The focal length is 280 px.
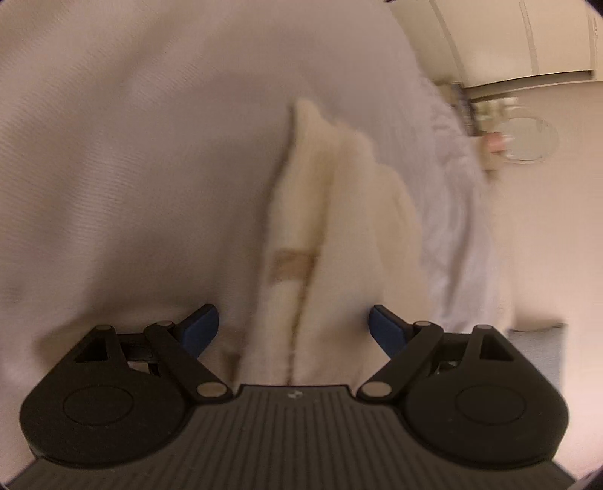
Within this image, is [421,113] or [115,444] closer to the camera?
[115,444]

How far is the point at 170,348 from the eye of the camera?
0.251ft

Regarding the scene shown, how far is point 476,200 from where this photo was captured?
0.708 meters

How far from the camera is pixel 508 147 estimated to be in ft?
4.475

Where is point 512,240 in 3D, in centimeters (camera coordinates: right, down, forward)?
(124.0, -1.3, 124.7)

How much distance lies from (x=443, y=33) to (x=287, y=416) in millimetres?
2027

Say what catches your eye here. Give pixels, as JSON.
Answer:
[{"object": "tan rectangular label", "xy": [290, 264]}, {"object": "pale ribbed bedsheet", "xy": [132, 150]}]

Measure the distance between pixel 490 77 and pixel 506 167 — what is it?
2.461ft

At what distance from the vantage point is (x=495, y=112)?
144.5 centimetres

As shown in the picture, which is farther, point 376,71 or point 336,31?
point 376,71

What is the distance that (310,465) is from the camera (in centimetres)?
3.9

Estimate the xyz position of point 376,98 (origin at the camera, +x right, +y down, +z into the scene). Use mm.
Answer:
(93, -168, 286)

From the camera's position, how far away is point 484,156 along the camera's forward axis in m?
1.439

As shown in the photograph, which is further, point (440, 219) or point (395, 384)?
point (440, 219)

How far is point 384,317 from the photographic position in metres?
0.123

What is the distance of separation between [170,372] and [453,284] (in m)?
0.613

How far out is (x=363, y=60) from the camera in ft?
0.895

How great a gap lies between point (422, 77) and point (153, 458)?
0.897m
